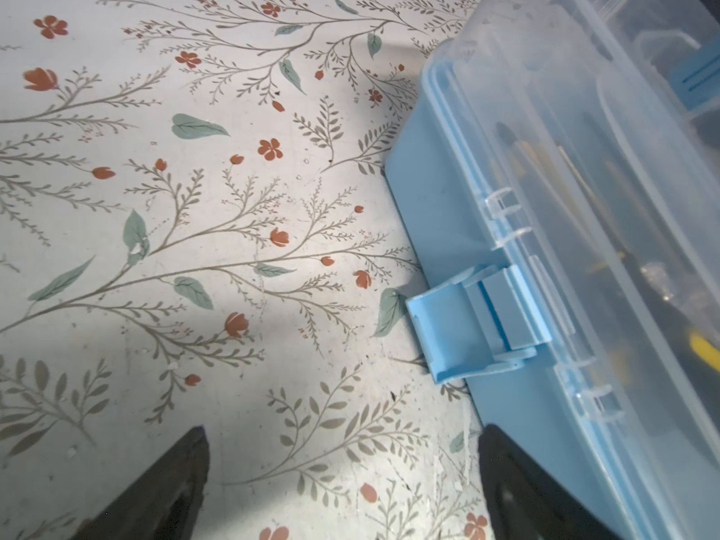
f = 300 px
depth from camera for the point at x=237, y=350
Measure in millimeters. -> Around 150 mm.
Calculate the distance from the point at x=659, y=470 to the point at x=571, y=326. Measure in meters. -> Somewhere around 0.051 m.
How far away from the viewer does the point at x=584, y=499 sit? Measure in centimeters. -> I'd say 13.1 cm.
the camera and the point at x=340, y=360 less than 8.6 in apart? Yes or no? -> yes
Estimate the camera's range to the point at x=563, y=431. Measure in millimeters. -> Its depth is about 133 mm.
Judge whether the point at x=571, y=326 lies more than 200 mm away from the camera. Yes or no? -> no
